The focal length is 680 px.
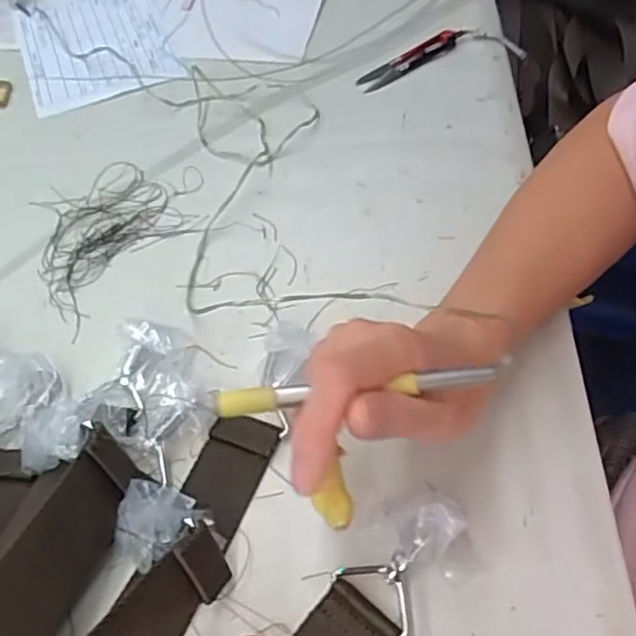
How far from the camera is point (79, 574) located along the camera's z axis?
334 mm

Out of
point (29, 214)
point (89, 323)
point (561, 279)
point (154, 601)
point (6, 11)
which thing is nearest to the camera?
point (154, 601)

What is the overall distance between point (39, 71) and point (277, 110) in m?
0.257

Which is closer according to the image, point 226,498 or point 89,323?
point 226,498

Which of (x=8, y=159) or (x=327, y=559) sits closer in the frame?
(x=327, y=559)

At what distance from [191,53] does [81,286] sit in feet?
0.996

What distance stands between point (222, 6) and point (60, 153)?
265 mm

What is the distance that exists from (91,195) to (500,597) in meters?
0.420

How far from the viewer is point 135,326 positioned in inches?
16.72

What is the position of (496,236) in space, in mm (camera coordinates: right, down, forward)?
(110, -50, 421)

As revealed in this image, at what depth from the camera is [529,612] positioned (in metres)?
0.323

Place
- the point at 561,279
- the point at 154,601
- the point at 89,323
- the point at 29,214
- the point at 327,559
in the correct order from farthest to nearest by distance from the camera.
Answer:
the point at 29,214
the point at 89,323
the point at 561,279
the point at 327,559
the point at 154,601

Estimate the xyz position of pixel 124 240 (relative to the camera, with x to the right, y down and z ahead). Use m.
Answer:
(-0.146, -0.058, 0.515)

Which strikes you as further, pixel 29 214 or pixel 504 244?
pixel 29 214

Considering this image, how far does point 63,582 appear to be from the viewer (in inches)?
12.87

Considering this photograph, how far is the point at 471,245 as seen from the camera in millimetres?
484

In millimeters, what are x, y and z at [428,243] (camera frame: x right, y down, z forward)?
(79, -52, 489)

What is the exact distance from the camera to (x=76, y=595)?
0.332 m

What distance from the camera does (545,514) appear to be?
356 mm

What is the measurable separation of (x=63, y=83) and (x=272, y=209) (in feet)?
0.939

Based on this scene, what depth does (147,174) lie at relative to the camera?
0.560 metres

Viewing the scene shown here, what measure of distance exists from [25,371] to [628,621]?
0.362 metres

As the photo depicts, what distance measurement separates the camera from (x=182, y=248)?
1.652 ft
